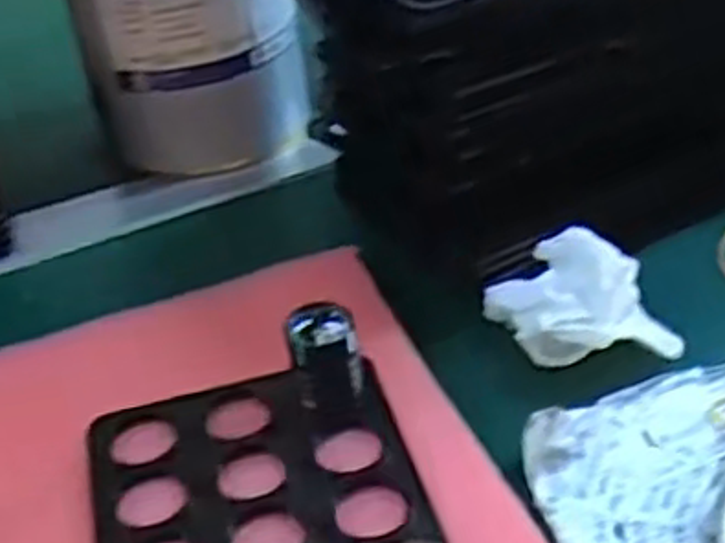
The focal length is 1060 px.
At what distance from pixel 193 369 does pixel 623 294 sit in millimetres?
157

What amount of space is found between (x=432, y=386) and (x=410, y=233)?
8.5 cm

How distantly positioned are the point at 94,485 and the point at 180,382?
51 mm

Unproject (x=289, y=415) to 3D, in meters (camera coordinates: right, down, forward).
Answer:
(-0.024, 0.048, 0.352)

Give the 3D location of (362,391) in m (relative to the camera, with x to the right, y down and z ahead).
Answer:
(0.000, 0.040, 0.355)

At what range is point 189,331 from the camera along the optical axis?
1.300 feet

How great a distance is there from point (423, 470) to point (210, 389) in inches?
3.29

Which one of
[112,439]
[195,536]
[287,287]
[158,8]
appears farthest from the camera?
[158,8]

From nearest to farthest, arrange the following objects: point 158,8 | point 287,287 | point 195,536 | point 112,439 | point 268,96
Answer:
point 195,536 → point 112,439 → point 287,287 → point 158,8 → point 268,96

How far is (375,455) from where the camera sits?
338 millimetres

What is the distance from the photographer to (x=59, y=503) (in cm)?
33.1

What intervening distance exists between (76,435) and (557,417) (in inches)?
6.32

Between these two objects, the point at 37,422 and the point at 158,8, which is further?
the point at 158,8

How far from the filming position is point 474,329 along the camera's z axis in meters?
0.397

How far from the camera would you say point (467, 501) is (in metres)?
0.321

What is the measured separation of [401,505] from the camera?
32.2cm

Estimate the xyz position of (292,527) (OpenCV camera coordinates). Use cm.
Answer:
(-2.1, 7.7, 31.9)

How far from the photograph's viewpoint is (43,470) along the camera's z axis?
34.3 cm

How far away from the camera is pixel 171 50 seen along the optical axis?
470 mm

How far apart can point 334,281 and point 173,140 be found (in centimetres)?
14.0

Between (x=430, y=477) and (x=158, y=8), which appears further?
(x=158, y=8)

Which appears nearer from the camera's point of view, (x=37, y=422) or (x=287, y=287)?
(x=37, y=422)

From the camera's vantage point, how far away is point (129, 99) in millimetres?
492
